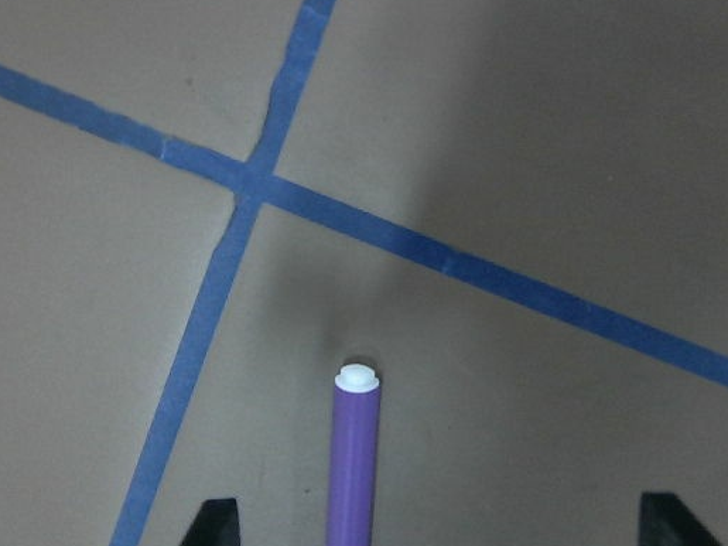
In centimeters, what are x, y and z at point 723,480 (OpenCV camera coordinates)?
(13.0, 7.5, 23.3)

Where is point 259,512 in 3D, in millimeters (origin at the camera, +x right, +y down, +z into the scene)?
(-39, 89, 243)

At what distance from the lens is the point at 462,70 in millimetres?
211

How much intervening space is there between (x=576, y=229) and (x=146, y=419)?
165 millimetres

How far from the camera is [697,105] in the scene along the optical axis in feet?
0.687

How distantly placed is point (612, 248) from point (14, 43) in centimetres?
20.7

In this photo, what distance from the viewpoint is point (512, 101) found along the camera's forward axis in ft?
0.694

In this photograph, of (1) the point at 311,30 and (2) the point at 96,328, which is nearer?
(1) the point at 311,30

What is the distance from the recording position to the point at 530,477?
0.774 feet

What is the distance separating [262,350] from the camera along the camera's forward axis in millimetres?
231

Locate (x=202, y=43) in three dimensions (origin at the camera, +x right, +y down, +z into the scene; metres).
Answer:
(-0.052, -0.074, 0.213)

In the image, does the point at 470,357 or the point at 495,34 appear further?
the point at 470,357

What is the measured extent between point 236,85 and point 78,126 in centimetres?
5.4

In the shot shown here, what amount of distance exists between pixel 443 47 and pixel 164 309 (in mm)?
128

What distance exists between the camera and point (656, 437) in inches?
9.10

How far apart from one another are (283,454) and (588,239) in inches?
5.18

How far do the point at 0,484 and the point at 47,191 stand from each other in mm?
111

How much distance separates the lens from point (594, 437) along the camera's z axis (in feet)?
0.761

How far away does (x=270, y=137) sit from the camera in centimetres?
21.7

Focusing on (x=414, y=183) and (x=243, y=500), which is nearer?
(x=414, y=183)

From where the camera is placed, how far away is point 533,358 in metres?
0.227
